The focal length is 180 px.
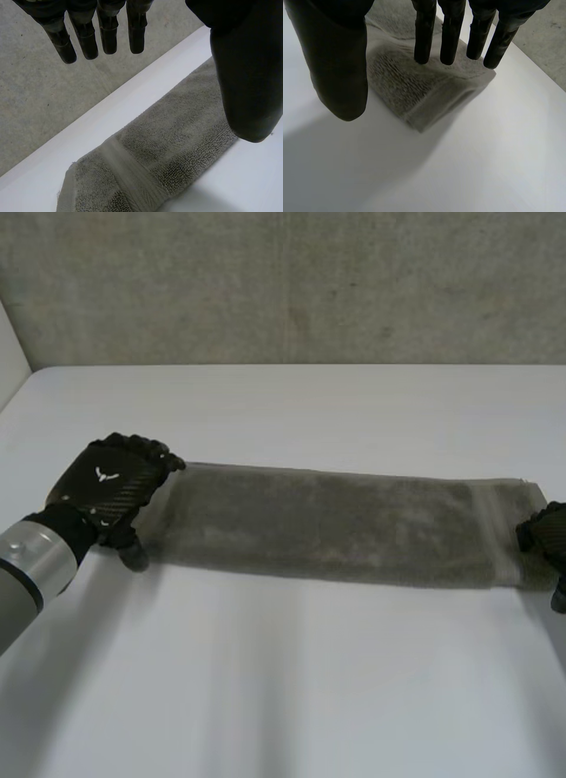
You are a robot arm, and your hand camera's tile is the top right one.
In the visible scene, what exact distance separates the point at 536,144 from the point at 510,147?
7.0cm

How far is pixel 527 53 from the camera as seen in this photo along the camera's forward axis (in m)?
0.581

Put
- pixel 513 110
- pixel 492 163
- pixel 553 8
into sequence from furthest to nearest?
pixel 553 8, pixel 513 110, pixel 492 163

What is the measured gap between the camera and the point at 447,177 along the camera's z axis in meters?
0.246

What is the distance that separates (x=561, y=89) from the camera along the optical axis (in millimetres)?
554

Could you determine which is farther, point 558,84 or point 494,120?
point 558,84

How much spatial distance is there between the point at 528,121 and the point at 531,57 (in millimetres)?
314

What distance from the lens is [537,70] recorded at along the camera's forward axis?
0.542m

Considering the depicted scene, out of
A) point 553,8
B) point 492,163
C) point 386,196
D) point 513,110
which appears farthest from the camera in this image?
point 553,8

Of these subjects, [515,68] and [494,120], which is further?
[515,68]

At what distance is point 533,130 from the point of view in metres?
0.362

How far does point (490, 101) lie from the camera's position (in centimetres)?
35.4

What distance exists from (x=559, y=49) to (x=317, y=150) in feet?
2.217

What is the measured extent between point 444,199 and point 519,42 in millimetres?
569

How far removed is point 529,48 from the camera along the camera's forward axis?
57.1 cm

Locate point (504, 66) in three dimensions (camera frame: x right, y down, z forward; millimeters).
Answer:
(213, -101, 454)

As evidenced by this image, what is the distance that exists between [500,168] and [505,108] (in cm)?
13.2

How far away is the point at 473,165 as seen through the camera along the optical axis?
0.271 m

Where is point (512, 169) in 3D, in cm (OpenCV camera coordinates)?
(15.2, 11.1, 29.3)

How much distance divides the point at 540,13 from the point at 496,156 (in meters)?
0.487

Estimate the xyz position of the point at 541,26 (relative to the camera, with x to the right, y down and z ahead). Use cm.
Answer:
(36.7, -24.1, 53.3)

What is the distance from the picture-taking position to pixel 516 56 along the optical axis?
528mm
